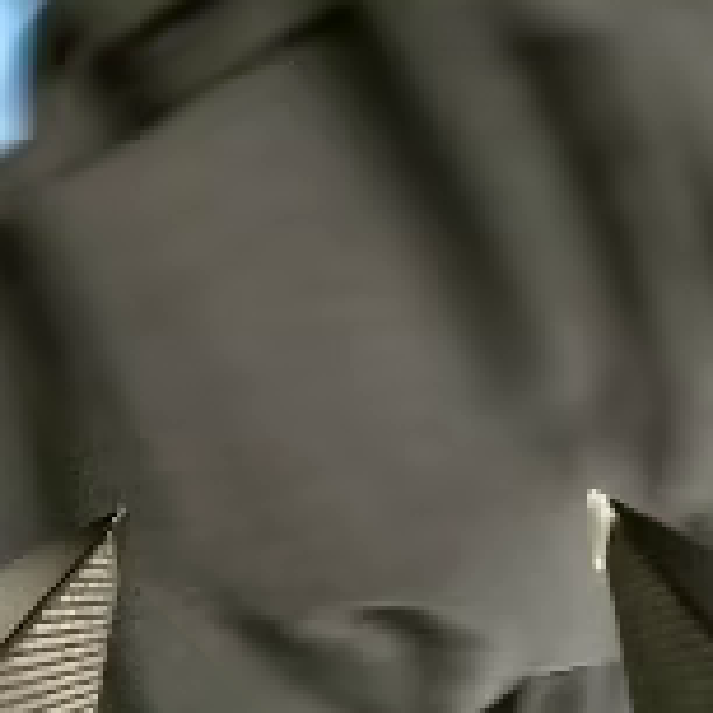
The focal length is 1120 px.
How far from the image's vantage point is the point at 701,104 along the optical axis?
0.35 m

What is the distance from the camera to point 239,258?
0.29m

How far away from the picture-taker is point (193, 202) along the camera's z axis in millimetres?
288

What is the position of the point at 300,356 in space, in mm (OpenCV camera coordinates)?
(-15, 0, 294)

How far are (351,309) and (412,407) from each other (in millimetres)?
31

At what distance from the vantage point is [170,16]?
0.952 feet

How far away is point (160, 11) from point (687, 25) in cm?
16.0

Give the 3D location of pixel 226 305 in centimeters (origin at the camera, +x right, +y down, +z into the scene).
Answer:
(-3.4, -1.3, 28.9)

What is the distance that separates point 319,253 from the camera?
0.969ft

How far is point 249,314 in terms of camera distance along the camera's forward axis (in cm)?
29.1

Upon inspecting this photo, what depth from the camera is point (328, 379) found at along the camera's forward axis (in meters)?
0.30

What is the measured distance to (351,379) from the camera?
29.8 cm

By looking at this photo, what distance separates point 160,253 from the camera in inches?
11.26

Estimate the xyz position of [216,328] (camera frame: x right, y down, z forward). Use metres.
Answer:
(-0.036, -0.007, 0.289)

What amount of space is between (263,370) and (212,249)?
3.4 centimetres
